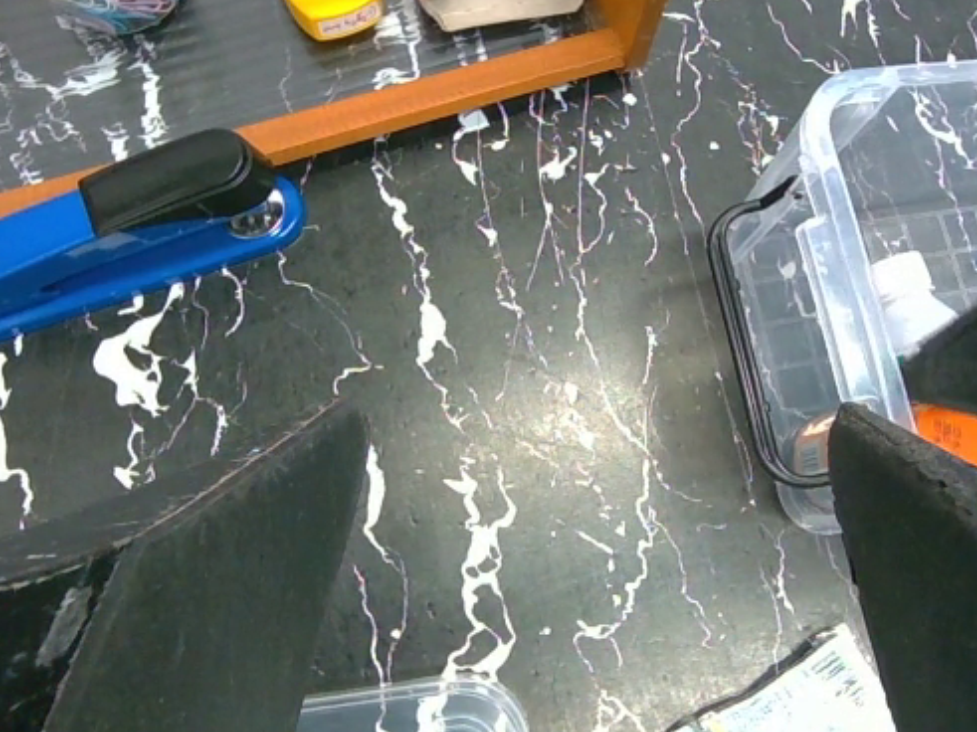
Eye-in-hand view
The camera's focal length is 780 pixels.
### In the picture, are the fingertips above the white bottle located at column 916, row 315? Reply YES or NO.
NO

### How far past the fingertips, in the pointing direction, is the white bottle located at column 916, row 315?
151 mm

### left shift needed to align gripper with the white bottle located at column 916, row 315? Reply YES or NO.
NO

